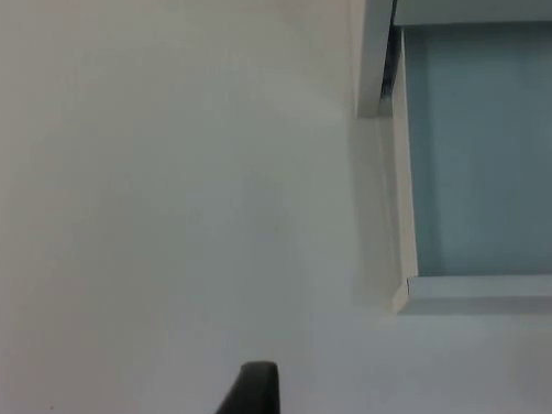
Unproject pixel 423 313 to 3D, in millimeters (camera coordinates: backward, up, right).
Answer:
(-424, -67, 94)

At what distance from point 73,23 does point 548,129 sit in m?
0.368

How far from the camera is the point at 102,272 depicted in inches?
17.83

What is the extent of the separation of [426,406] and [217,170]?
0.211m

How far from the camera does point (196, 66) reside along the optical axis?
1.698 ft

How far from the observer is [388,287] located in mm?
434

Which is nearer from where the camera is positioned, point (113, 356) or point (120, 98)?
point (113, 356)

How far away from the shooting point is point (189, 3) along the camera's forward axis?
1.784ft

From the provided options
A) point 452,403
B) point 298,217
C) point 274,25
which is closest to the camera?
point 452,403

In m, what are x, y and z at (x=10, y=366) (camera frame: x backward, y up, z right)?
(-0.431, -0.100, -0.167)

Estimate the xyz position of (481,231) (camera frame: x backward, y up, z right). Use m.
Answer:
(-0.441, -0.016, 0.135)

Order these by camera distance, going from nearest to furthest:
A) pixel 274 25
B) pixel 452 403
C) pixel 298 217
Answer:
pixel 452 403, pixel 298 217, pixel 274 25

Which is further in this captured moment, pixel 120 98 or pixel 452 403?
pixel 120 98

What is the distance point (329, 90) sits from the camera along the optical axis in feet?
1.641

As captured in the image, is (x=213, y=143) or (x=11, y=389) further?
(x=213, y=143)

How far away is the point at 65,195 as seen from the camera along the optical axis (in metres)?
0.479

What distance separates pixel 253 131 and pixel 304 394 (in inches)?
7.49

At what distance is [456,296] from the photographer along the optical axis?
35.3cm

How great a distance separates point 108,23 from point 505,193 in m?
0.328

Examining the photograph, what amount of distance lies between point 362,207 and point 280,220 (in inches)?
2.22

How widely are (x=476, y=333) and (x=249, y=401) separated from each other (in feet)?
1.133

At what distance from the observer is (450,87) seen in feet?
1.548

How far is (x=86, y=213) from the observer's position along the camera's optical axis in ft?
1.549
